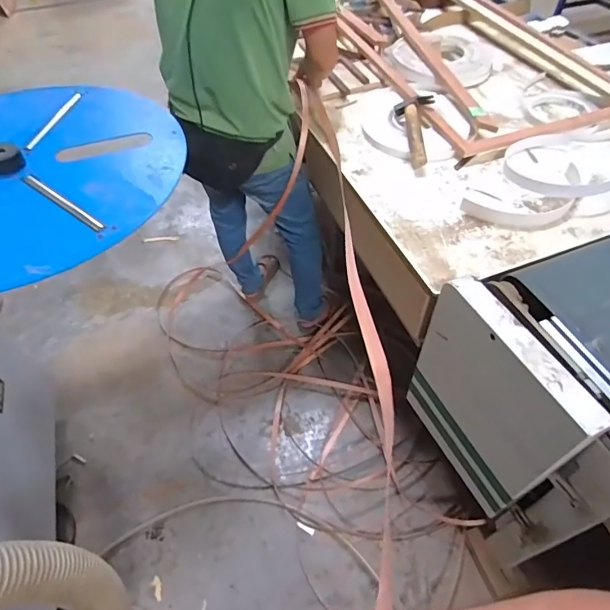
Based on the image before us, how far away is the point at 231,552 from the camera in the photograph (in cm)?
128.6

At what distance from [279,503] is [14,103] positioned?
1339 millimetres

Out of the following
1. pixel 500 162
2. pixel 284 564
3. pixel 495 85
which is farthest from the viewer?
pixel 495 85

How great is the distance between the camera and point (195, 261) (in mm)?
2162

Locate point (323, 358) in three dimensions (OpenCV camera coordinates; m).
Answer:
(0.074, 0.208, 1.682)

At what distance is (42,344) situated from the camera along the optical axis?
184.3 centimetres

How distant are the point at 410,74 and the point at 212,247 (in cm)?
125.3

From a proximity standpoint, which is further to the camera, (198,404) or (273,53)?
(198,404)

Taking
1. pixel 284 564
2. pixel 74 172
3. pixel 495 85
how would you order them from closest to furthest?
pixel 74 172 < pixel 284 564 < pixel 495 85

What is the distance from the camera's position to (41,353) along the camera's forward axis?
179.3cm

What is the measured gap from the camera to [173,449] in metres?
1.47

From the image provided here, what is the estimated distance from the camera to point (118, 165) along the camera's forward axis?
93.1 cm

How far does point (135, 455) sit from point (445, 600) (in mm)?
1073

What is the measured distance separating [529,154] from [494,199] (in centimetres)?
22.9

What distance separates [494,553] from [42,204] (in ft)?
4.70

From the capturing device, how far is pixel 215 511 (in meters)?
1.36

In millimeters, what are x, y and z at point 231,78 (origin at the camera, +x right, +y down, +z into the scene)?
(-173, -537, 1018)

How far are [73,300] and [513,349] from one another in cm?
183.8

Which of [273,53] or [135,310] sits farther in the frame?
[135,310]

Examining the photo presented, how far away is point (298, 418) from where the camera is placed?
61.18 inches

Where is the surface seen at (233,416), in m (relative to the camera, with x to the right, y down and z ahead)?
(-0.261, 0.406, 1.560)

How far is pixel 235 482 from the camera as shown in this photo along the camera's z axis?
140.5cm

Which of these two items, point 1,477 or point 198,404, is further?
point 198,404
